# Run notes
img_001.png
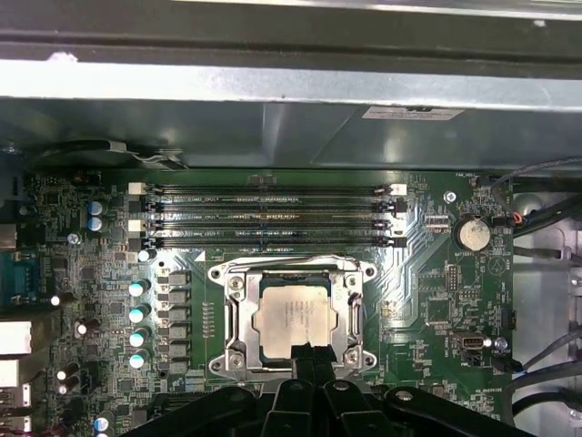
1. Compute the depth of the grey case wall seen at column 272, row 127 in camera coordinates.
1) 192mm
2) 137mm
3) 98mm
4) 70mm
2
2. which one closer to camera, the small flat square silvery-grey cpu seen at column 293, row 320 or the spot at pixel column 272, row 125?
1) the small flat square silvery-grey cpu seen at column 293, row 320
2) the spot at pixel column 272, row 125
2
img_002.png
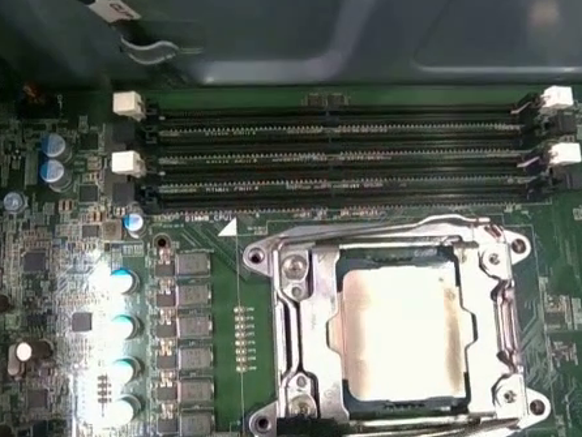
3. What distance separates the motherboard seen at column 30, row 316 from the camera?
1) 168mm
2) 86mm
1
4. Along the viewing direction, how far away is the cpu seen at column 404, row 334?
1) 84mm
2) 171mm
2
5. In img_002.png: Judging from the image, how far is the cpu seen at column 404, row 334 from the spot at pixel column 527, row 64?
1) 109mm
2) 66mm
1
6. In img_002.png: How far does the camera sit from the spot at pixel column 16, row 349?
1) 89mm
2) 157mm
2
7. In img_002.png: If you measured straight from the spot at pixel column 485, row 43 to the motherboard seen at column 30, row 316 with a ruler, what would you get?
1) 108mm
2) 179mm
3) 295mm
2
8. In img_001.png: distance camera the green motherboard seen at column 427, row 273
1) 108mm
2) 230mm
2
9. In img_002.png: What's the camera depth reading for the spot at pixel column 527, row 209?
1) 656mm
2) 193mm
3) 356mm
2
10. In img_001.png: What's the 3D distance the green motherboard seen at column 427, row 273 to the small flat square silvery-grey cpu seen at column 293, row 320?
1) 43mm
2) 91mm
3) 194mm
2
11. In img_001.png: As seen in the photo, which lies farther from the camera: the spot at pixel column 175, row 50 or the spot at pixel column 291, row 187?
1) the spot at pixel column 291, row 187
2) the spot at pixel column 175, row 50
1
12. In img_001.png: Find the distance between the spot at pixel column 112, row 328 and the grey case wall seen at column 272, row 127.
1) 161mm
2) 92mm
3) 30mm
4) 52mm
1
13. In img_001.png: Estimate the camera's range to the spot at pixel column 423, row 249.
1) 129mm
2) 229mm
2
